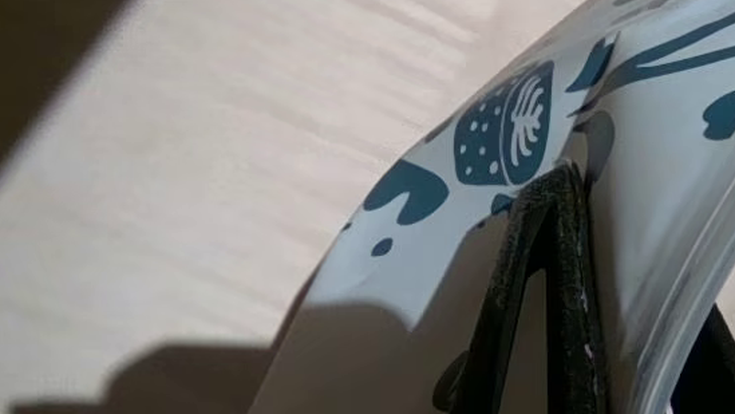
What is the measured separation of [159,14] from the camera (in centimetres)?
23.3

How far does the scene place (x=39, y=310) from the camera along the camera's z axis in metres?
0.21

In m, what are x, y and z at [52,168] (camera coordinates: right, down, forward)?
(-0.073, -0.009, 0.221)

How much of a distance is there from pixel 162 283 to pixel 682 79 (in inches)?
5.58

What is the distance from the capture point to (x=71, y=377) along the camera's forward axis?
211 mm

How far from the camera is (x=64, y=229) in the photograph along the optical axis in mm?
218

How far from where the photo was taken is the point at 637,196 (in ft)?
0.34

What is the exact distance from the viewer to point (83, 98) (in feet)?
0.74

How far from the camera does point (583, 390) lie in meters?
0.09

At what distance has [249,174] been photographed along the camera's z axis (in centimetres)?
22.7

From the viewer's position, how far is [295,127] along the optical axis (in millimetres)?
231

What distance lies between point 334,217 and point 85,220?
0.191 ft

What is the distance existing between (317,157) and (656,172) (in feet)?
0.45

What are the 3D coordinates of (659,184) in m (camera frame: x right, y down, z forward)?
(0.035, -0.003, 0.101)

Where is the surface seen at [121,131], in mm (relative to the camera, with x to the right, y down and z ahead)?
(-58, -18, 225)
